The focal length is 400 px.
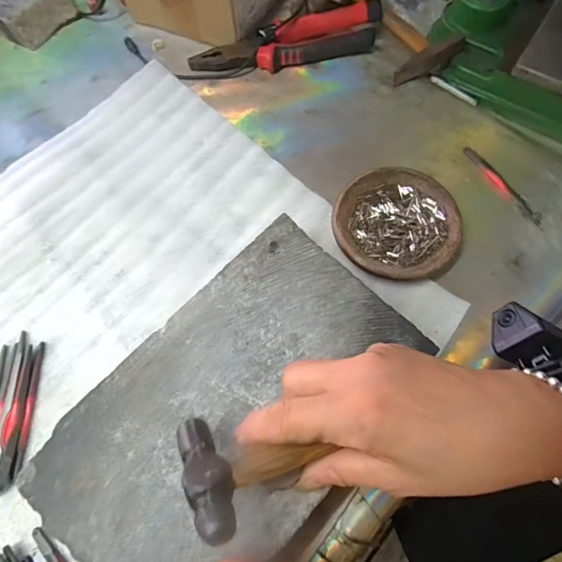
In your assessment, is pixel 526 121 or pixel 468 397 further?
pixel 526 121

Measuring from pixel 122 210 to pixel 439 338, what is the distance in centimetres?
31.0

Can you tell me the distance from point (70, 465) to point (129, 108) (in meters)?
0.36

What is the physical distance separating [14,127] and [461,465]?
52.6 centimetres

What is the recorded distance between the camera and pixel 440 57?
44.1 cm

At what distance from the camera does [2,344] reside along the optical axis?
1.094ft

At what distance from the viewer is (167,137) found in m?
0.42

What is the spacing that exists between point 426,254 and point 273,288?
14.9cm

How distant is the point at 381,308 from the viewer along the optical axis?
279mm

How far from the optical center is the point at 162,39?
494mm

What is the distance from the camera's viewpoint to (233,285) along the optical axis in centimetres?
28.7

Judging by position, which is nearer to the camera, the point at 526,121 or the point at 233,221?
the point at 233,221

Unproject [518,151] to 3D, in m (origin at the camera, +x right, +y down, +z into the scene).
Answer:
(0.236, -0.129, 0.397)

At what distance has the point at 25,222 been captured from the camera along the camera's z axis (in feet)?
1.23

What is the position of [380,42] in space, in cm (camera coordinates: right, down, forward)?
(12.3, -29.4, 49.2)

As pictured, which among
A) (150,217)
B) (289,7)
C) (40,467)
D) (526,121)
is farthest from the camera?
(289,7)

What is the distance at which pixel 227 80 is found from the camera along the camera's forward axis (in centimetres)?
46.3

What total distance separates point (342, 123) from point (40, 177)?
313 mm

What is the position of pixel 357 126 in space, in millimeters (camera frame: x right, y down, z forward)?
(82, -164, 425)

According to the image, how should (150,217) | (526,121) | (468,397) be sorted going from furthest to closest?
(526,121) > (150,217) > (468,397)

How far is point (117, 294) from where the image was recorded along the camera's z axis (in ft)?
1.15

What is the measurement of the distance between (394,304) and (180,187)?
0.23 metres

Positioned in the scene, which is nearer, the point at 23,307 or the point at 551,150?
the point at 23,307
